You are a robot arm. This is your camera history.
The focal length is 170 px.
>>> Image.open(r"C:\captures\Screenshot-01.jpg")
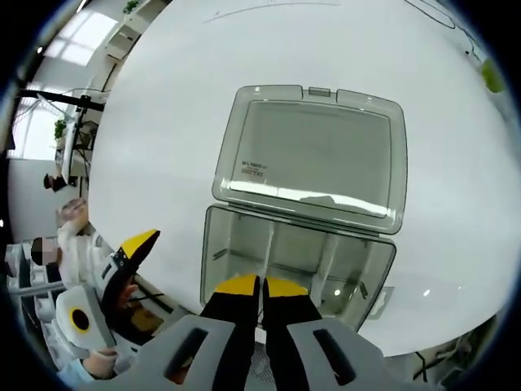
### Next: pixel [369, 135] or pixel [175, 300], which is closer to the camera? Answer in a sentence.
Looking at pixel [369, 135] and pixel [175, 300], the camera sits closer to pixel [369, 135].

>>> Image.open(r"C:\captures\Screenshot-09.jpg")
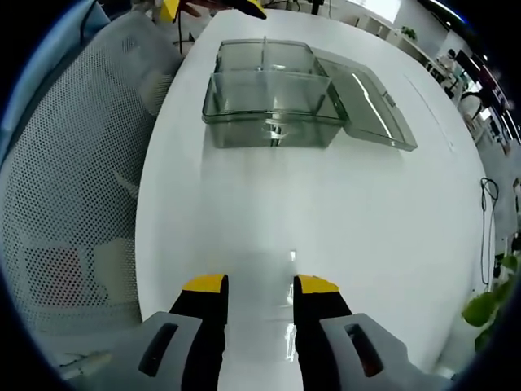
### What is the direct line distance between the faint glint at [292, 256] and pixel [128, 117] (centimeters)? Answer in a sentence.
From the faint glint at [292, 256] to pixel [128, 117] it is 26.7 cm.

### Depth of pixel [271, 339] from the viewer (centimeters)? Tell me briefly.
The camera sees pixel [271, 339] at a depth of 10.7 cm.

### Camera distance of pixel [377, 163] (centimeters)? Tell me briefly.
The camera is separated from pixel [377, 163] by 15.8 cm.

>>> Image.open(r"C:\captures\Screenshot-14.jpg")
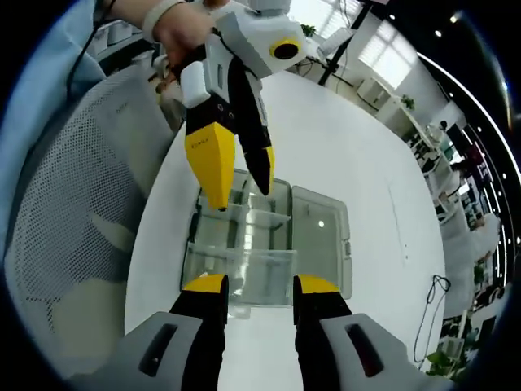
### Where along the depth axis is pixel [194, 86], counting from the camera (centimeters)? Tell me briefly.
The distance between the lens and pixel [194, 86] is 7.8 cm.

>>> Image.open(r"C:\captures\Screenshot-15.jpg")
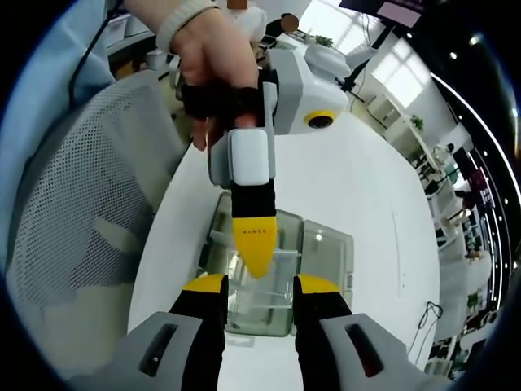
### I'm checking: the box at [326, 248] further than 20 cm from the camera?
yes

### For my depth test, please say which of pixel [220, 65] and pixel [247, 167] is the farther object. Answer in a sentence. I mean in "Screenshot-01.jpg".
Comparing pixel [220, 65] with pixel [247, 167], the object at greater depth is pixel [220, 65].

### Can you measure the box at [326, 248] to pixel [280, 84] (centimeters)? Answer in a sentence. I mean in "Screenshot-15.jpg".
The segment joining the box at [326, 248] and pixel [280, 84] has a length of 23.2 cm.

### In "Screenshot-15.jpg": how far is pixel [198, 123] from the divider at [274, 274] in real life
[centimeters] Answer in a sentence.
In the real scene, the divider at [274, 274] and pixel [198, 123] are separated by 20.9 cm, point to point.

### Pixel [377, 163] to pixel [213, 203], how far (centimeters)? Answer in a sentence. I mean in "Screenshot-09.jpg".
A string stretched from pixel [377, 163] to pixel [213, 203] would measure 17.6 cm.

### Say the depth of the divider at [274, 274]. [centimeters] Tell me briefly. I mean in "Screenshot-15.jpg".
The depth at the divider at [274, 274] is 22.6 cm.

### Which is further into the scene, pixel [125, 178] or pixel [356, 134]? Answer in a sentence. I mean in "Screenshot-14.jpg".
Comparing pixel [356, 134] and pixel [125, 178], the more distant object is pixel [356, 134].

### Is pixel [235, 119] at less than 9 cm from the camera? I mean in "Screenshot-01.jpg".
no

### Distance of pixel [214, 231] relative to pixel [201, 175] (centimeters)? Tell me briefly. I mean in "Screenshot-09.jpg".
The distance from pixel [201, 175] to pixel [214, 231] is 5.1 cm.

